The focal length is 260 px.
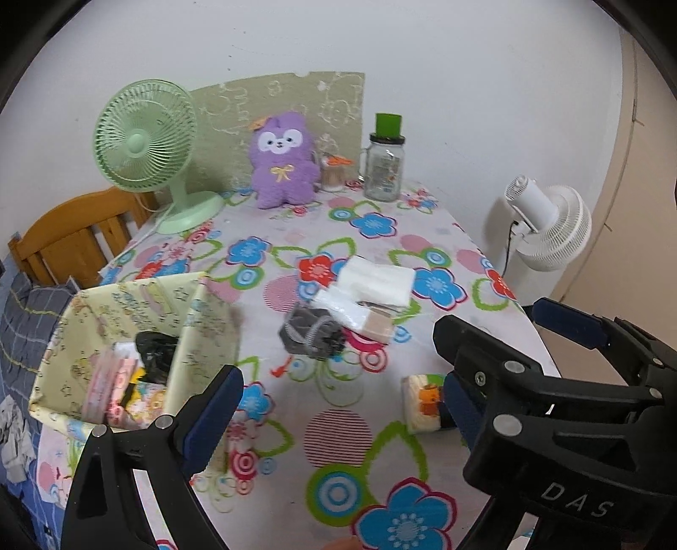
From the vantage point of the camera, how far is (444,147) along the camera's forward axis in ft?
1.876

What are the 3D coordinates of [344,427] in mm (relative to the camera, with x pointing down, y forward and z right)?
(117, 209, 3)

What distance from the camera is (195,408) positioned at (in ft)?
0.251

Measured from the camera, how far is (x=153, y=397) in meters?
0.175

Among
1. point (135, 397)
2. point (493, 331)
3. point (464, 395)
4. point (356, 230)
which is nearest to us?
point (464, 395)

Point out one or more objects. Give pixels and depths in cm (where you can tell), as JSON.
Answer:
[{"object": "green desk fan", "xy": [144, 140], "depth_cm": 27.0}, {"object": "beige block", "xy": [368, 322], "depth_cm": 27.2}, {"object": "folded white cloth", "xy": [377, 279], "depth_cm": 30.4}, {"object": "yellow fabric box", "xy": [127, 305], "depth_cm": 20.5}, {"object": "green-and-white tissue pack", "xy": [423, 402], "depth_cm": 20.1}, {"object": "wooden headboard", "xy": [72, 237]}]

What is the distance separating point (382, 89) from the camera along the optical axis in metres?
0.458

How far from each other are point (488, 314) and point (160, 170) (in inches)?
22.10

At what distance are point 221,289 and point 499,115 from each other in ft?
2.624

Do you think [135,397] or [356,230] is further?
[356,230]

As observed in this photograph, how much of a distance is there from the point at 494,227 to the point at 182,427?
3.150 feet

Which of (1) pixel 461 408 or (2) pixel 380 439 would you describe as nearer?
(1) pixel 461 408

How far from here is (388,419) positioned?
8.43 inches

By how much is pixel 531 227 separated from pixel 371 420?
696mm

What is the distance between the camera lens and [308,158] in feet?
1.570

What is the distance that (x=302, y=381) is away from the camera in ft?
0.789

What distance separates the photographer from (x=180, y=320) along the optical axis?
8.94 inches

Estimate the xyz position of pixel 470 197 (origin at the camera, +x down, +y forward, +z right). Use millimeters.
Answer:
(-299, 685, 393)
